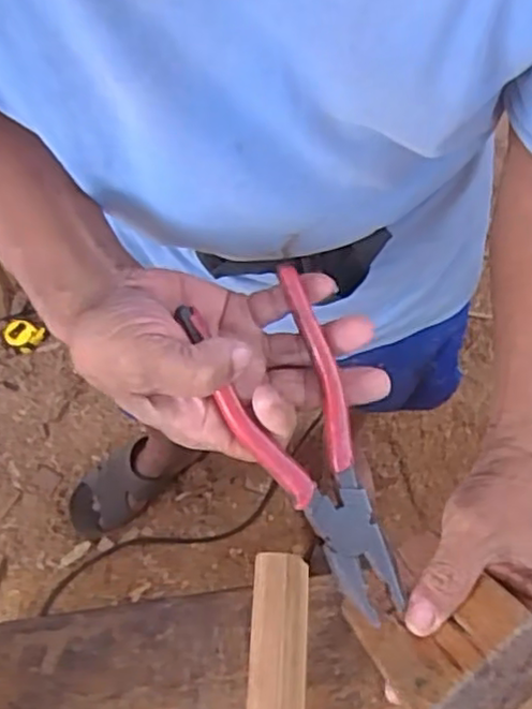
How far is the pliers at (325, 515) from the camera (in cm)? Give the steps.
Edges: (176, 310), (401, 610)
Physical span across the line of sight ≈ 20.0 cm
Span in pixels = sqrt((401 - 176)^2 + (610 - 310)^2) = 375 px
Focal length ≈ 710 px
Distance from the camera = focal length * physical span / span in pixels = 710 * 20.0 / 375 = 37.9 cm
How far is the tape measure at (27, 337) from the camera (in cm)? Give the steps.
Edges: (1, 335), (47, 335)
Physical span across the line of sight ≈ 9.2 cm
Span in pixels = 47 - 1 = 46 px
Distance from the camera = focal length * physical span / span in pixels = 710 * 9.2 / 46 = 142.0 cm
